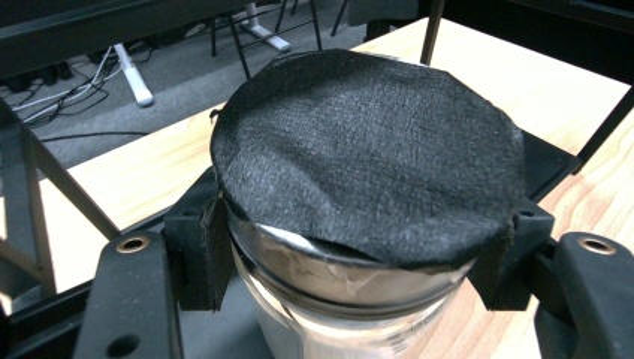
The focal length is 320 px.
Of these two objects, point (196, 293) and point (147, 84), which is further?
point (147, 84)

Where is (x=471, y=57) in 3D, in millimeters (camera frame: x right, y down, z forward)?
(231, -180, 477)

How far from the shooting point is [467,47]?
0.500 meters

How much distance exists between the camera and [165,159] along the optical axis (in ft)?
1.191

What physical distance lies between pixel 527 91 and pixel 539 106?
3.2cm

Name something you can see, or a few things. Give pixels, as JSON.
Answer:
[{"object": "black-capped jar", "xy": [367, 171]}]

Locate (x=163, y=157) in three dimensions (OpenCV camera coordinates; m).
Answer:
(-0.171, -0.024, 0.364)

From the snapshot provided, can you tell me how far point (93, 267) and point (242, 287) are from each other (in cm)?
14.1

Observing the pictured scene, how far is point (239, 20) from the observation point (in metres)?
1.891

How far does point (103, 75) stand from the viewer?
1.755 metres

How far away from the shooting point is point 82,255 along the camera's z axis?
28.3 centimetres

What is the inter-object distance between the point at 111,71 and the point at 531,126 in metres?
2.050

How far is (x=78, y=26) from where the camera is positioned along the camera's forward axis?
0.538 ft

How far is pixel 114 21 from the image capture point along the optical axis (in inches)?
6.82

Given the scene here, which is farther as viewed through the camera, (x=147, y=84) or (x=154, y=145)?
(x=147, y=84)

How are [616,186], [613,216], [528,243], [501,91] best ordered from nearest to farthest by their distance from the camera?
[528,243]
[613,216]
[616,186]
[501,91]

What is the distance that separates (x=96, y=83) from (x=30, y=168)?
191.6 cm

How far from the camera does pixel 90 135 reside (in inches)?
55.60
